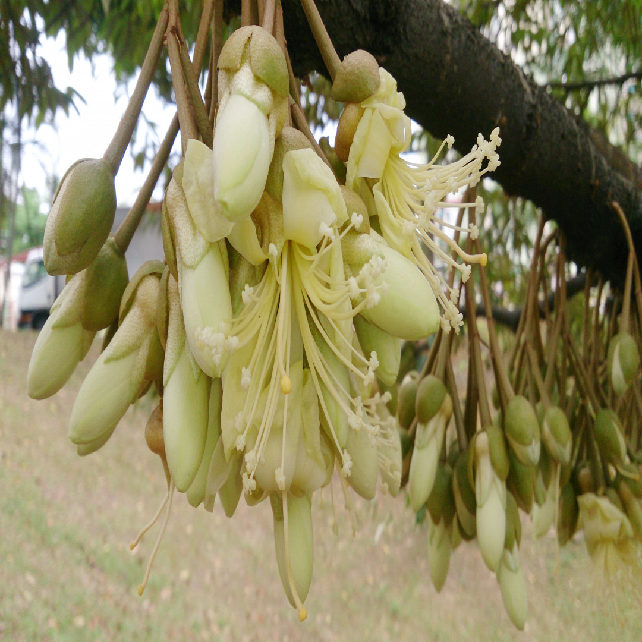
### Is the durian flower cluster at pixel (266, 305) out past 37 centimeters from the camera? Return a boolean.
False

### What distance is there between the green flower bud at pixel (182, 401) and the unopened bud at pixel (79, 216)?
4.9 centimeters

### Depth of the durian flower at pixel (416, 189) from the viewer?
22.8 centimeters

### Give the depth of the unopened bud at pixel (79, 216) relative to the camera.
19.7 centimeters

